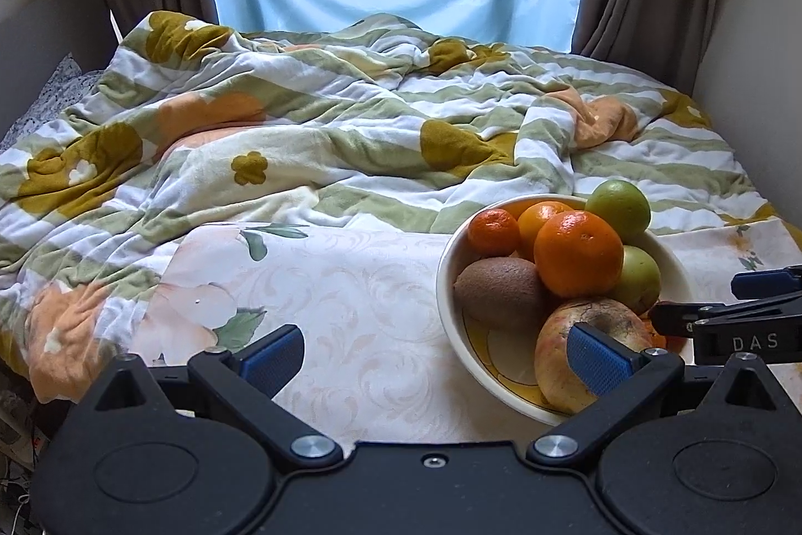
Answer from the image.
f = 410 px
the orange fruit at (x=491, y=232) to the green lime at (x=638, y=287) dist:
11.0 cm
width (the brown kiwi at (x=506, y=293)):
6.3 cm
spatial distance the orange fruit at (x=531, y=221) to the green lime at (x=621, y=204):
7.0 cm
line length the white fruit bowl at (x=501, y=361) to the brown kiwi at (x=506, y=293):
4.6 cm
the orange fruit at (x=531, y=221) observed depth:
29.3 cm
